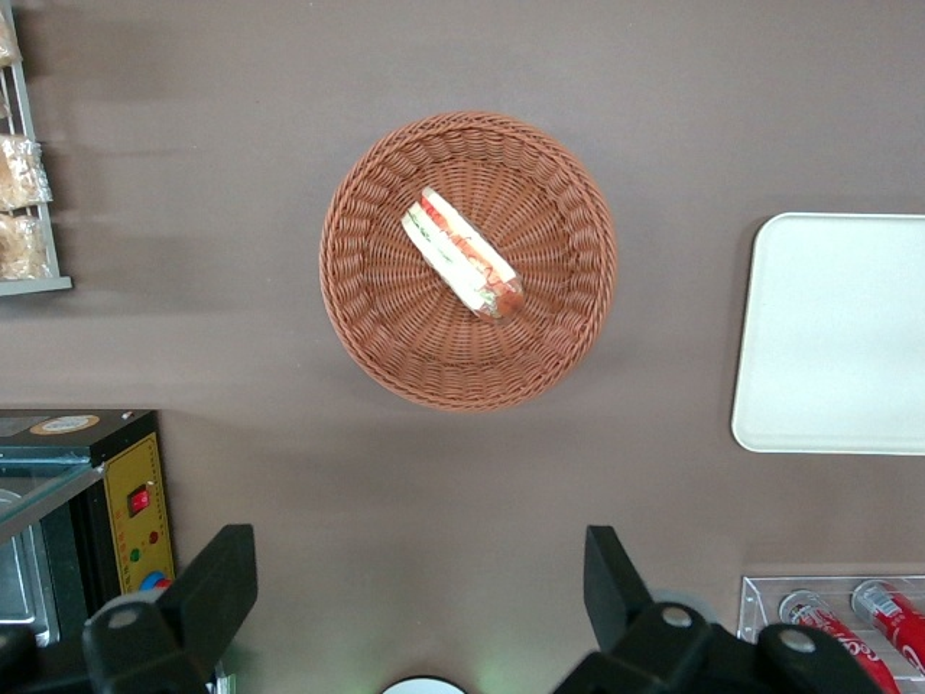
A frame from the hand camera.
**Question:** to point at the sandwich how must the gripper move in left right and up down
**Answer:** 9 millimetres to the right, 85 millimetres up.

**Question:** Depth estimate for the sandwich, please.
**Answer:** 496 millimetres.

